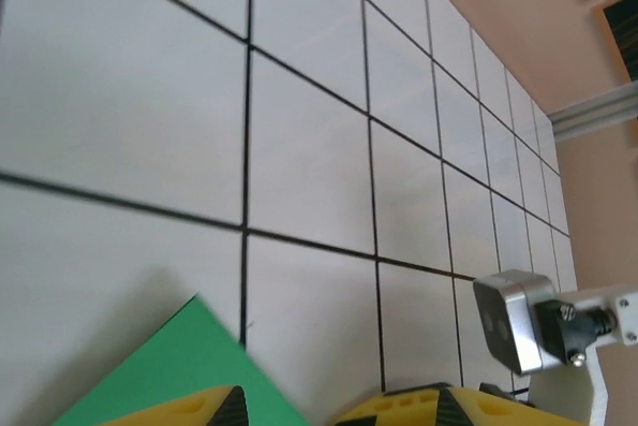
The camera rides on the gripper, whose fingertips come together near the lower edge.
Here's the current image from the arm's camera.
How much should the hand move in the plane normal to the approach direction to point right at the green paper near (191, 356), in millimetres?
57 left / 35 down

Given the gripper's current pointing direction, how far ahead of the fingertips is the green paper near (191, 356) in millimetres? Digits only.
57

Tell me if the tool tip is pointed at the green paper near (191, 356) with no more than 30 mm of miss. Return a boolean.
False

